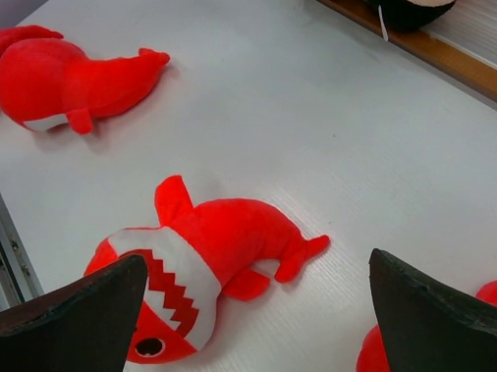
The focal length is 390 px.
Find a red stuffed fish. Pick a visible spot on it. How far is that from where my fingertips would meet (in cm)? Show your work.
Where the fingertips would meet: pixel (256, 261), depth ≈ 14.9 cm
Red stuffed fish: pixel (50, 85), depth ≈ 45.9 cm
Ahead = object depth - fingertip depth = 45.9 - 14.9 = 31.0 cm
Right of the fingertips ≈ -25.7 cm
Down from the fingertips ≈ -16.9 cm
Straight-line distance = √(ahead² + right² + down²) = √(31.0² + (-25.7)² + (-16.9)²) = 43.7 cm
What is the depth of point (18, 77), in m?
0.453
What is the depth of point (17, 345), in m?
0.074
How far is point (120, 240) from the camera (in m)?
0.311
